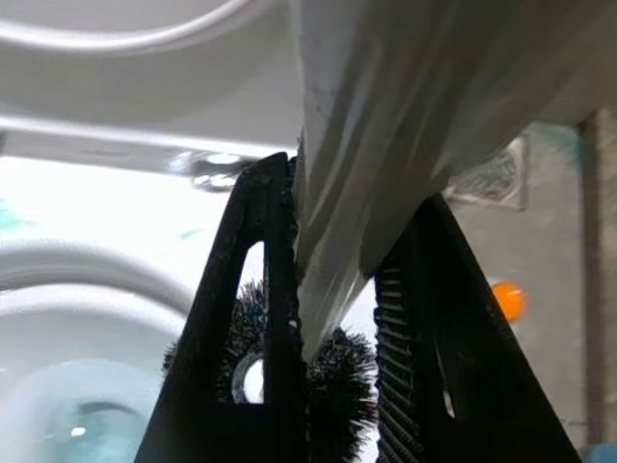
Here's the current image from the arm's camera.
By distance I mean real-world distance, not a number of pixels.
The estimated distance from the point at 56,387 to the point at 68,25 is 29.7 centimeters.
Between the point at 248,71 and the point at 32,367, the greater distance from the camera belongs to the point at 32,367.
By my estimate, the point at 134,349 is 50.2 centimeters from the camera.
